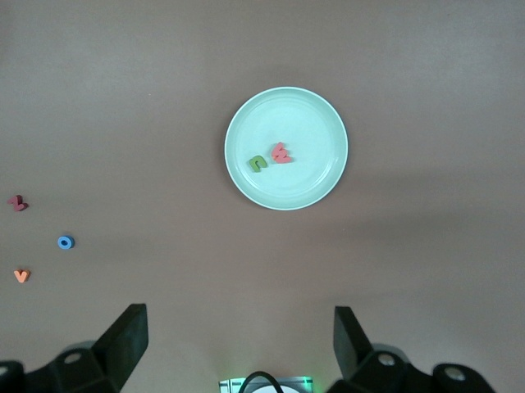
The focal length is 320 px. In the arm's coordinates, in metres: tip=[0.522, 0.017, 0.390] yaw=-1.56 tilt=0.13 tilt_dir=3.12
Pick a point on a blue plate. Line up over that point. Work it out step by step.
Blue plate: at (292, 116)
Where the gripper would land: (256, 177)
Gap right in the image ~ 0.059 m
Gap up in the image ~ 0.100 m
Image right, in the arm's axes = (cos(yaw), sin(yaw)) = (cos(-1.56), sin(-1.56)) = (0.011, -1.000)
Image up, in the arm's axes = (-sin(yaw), cos(yaw)) = (1.000, 0.011)
Move = gap right * image right + gap up * image up = 0.059 * (0.011, -1.000) + 0.100 * (1.000, 0.011) = (0.101, -0.058) m
Goal = tip + move = (0.522, 0.017) + (0.101, -0.058) = (0.623, -0.041) m
Distance to move = sqrt(0.101**2 + (-0.058)**2) = 0.116 m
Lined up before the move (within 0.02 m)? 0.116 >= 0.02, so no
